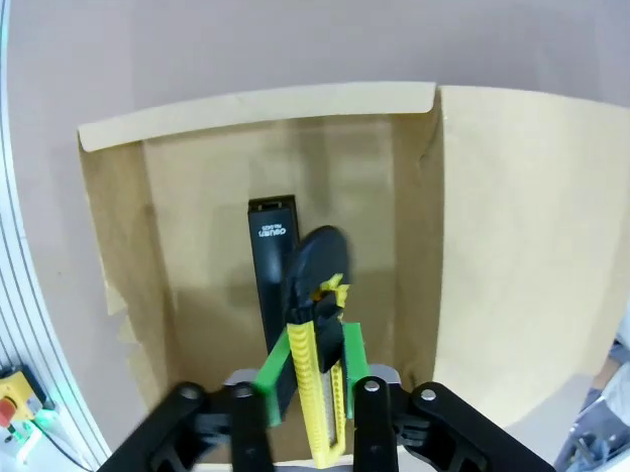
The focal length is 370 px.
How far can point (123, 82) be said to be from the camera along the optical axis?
0.221 meters

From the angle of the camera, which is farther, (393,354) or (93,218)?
(393,354)

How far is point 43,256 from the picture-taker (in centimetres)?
25.3

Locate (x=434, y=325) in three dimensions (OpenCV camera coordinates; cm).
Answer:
(7.0, 5.2, 20.1)

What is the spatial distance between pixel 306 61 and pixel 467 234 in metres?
0.153

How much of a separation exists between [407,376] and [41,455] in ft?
2.014

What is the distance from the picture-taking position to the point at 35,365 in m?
0.431

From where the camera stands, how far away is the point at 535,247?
0.615 feet

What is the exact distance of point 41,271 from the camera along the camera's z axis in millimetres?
256

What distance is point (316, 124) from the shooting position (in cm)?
23.9

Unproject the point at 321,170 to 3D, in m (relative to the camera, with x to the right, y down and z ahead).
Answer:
(0.005, -0.045, 0.249)

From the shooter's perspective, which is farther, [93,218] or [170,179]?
[170,179]

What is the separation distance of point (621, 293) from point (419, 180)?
8.48 inches

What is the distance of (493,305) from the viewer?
194mm

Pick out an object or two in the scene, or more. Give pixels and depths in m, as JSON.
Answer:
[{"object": "stapler", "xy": [272, 265], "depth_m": 0.223}, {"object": "knife", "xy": [316, 348], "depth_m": 0.125}]

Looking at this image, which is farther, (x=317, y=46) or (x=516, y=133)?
(x=317, y=46)

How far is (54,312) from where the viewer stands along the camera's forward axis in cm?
26.8

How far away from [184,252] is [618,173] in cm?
32.1
